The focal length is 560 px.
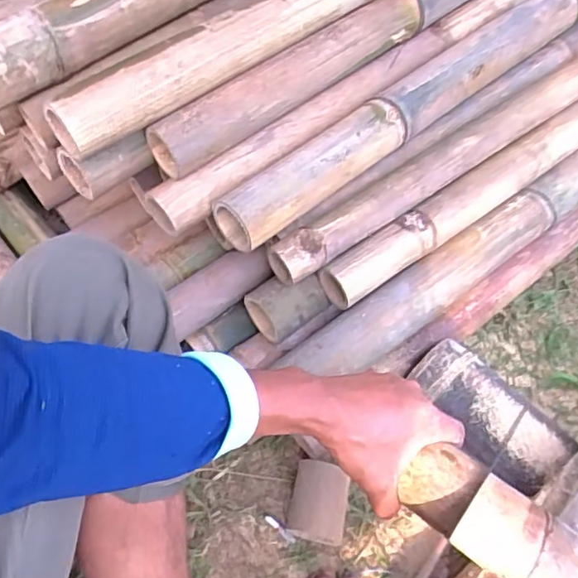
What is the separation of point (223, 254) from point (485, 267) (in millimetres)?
326

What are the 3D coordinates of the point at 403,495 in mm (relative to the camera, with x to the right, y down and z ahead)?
(93, 167, 455)

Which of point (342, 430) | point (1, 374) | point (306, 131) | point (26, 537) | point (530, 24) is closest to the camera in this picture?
point (1, 374)

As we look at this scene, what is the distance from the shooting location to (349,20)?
2.157 ft

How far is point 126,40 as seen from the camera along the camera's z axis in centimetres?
58.1

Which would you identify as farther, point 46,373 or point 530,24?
point 530,24

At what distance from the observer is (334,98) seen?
67.7 centimetres

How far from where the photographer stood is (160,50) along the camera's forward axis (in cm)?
55.8

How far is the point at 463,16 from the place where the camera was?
0.761m

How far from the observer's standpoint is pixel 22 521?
35.7cm

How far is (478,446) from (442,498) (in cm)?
17.1

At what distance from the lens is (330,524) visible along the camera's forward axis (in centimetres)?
57.1

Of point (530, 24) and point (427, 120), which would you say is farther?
point (530, 24)

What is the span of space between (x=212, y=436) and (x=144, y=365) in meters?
0.067

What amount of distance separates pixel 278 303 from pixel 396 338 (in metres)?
0.141

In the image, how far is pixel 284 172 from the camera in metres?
0.598

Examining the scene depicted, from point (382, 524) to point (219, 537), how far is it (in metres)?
0.182

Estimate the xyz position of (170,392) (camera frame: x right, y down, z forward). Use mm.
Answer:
(-78, 68, 370)

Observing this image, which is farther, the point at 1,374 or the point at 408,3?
the point at 408,3

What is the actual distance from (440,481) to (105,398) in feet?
0.874

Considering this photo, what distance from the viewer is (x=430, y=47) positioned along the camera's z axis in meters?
0.735

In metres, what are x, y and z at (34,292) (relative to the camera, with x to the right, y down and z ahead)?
(-0.189, 0.003, 0.410)

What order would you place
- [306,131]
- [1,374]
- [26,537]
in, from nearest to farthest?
[1,374] < [26,537] < [306,131]
